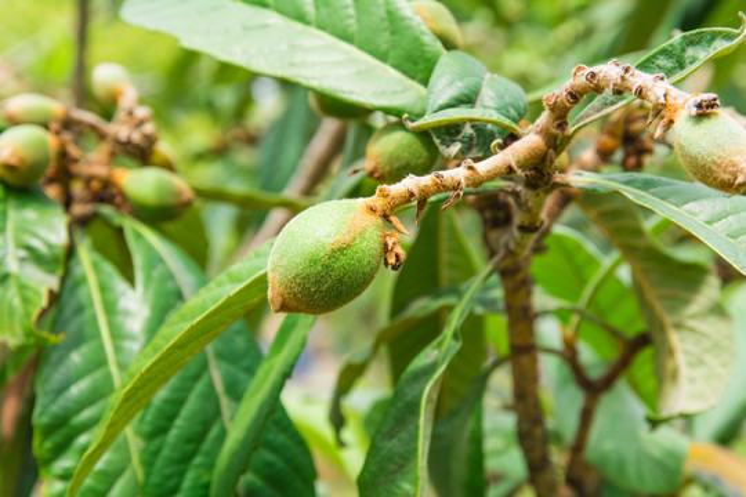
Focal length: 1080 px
> Camera-to-point 615,123 range, in millimetres? Digits only.
354
> Work out how far the green leaf at 672,312 is from the camera's viewpoint. [millimetres] Digits only.
344
> Work out how far the green fruit at 325,257 is from the camera's viewpoint. [millimetres] Digits only.
246
> Range to point 622,309, in millimetres? Digits only.
401
> Find the depth of point 708,153. [millimetres] Digits only.
244
